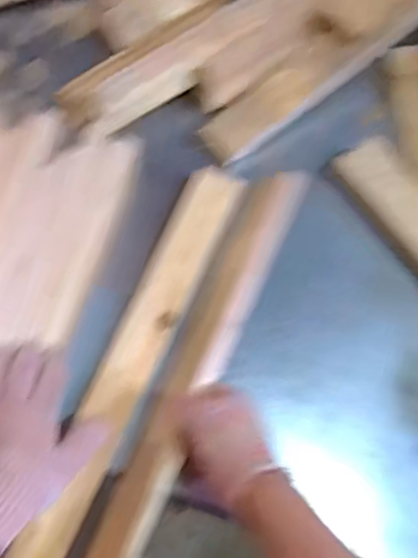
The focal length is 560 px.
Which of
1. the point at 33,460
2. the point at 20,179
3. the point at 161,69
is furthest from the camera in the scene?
the point at 161,69

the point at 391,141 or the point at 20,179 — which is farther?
the point at 391,141

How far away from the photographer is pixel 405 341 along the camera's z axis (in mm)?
622

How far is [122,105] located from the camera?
0.67 metres

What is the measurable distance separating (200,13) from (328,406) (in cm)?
47.5

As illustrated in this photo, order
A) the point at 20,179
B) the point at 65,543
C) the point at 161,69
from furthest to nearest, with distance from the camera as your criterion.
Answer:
the point at 161,69, the point at 20,179, the point at 65,543

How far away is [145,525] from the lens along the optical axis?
0.48 meters

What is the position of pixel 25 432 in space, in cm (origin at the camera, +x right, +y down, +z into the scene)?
(-15.5, 13.0, 45.0)

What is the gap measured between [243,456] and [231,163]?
37.2cm

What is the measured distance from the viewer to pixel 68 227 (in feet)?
1.88

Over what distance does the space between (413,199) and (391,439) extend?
25.6 cm

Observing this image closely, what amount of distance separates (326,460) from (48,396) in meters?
0.32

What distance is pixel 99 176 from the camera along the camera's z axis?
0.60 m

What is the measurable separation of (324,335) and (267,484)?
250 millimetres

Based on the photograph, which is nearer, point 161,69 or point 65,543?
point 65,543

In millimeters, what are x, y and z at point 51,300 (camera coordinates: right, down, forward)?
(-157, 23, 549)

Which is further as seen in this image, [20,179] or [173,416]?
[20,179]

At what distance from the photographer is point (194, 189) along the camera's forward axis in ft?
2.11

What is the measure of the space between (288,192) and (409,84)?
0.711 feet

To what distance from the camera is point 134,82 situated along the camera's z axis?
0.67 metres

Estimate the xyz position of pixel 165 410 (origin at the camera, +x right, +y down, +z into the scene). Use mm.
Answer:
(-42, 130, 538)

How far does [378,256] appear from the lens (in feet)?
2.06

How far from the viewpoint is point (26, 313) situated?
54.5 cm
